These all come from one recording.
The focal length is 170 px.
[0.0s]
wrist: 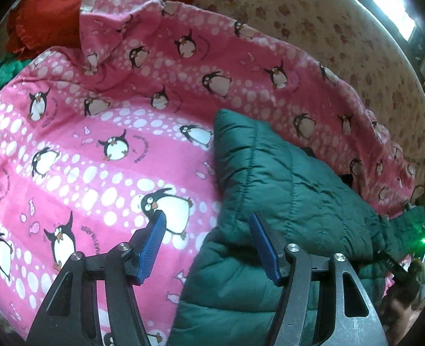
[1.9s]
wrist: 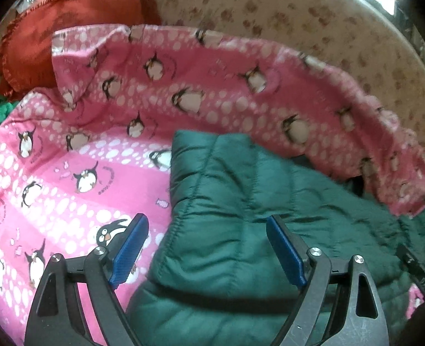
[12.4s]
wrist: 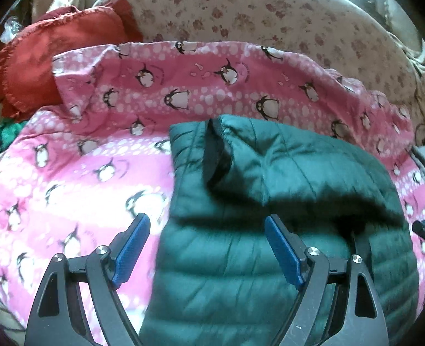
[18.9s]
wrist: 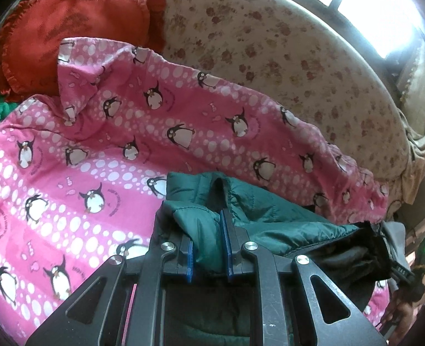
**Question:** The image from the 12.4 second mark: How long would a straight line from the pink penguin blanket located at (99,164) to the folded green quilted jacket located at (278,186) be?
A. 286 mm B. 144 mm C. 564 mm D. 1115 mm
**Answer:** A.

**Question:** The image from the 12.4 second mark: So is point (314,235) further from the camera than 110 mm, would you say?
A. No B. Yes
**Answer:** B.

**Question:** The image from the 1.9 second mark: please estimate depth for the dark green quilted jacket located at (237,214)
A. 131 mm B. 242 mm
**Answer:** A.

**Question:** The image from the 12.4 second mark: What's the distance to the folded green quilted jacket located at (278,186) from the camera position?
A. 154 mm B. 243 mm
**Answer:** A.

